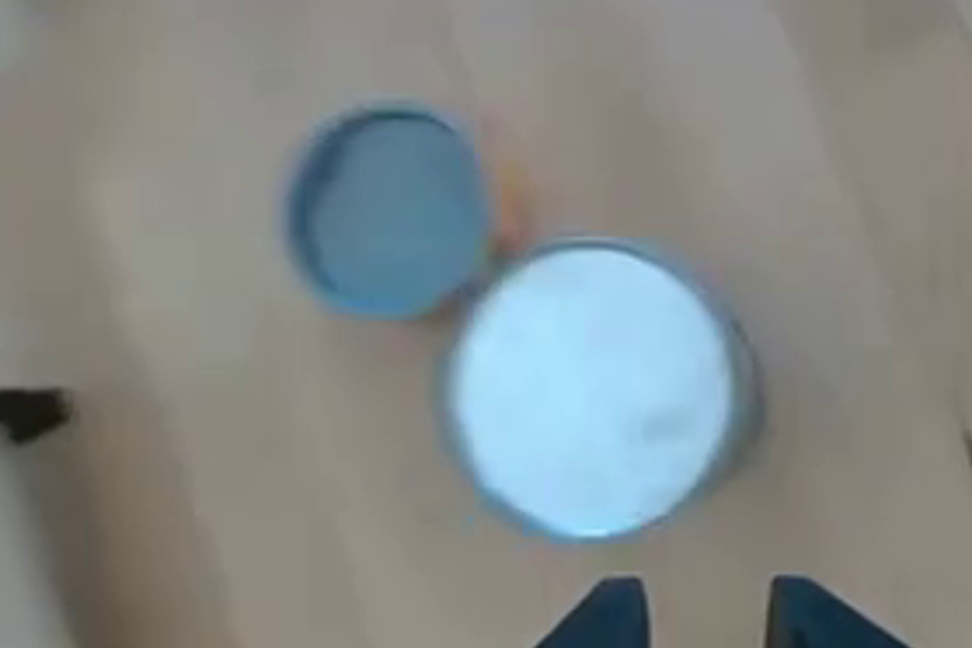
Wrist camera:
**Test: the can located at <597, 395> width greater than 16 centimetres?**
No.

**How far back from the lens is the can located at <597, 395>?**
It's 25.1 centimetres away.

